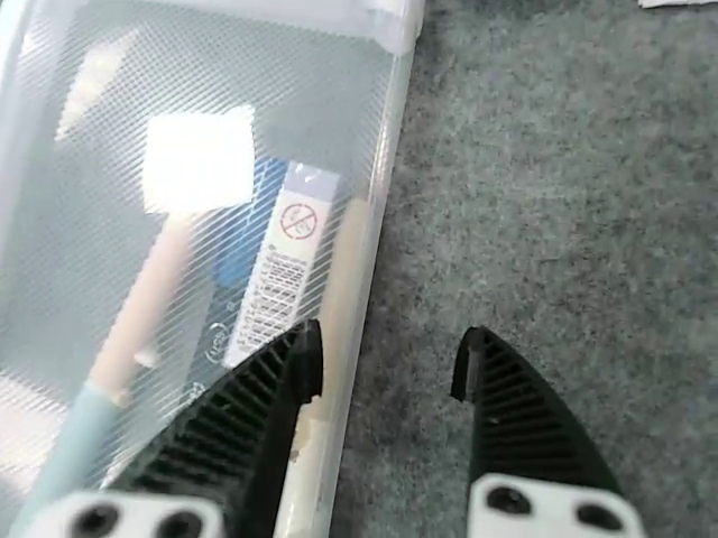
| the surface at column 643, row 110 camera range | 0.16 m. |
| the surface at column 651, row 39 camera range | 0.16 m. |
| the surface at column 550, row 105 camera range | 0.17 m. |
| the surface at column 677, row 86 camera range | 0.16 m. |
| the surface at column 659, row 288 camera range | 0.15 m. |
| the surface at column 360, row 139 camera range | 0.19 m. |
